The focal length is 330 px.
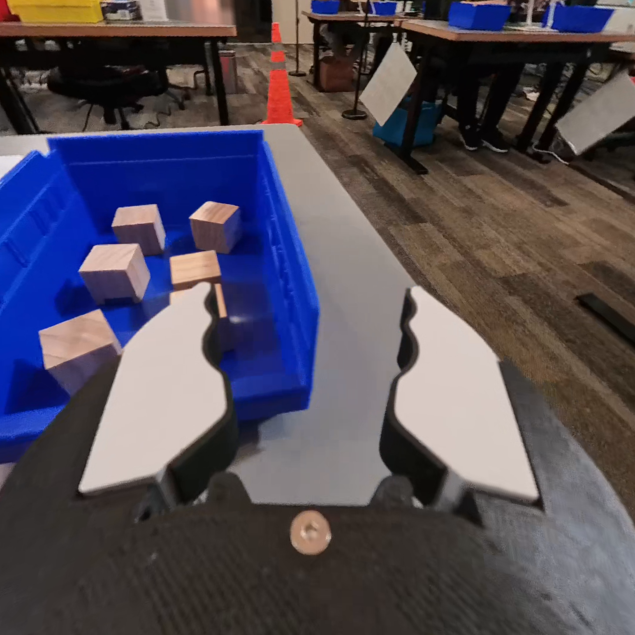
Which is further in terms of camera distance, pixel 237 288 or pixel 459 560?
pixel 237 288

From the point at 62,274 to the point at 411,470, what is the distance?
13.64 inches

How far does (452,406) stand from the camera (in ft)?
0.26

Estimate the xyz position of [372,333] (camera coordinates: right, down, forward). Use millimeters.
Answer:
(48, 13, 290)

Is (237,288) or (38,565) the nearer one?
(38,565)

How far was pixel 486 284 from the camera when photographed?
4.756 ft

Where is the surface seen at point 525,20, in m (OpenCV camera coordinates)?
(1.218, -1.743, 1.882)

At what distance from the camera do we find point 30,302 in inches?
9.99

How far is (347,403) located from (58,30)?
6.017ft

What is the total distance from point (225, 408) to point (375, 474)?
165 millimetres

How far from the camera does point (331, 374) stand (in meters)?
0.26

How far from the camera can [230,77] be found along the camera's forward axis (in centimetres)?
351.0

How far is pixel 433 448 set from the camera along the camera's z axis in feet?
0.23

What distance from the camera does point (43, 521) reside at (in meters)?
0.06

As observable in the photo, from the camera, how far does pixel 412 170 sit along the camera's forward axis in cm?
227.5

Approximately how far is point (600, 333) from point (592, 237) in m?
0.78

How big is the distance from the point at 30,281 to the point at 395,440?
30.9 cm

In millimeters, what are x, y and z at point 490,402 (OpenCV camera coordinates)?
(41, 20, 80)

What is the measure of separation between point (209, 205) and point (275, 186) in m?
0.12

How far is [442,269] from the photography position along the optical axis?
1513 mm
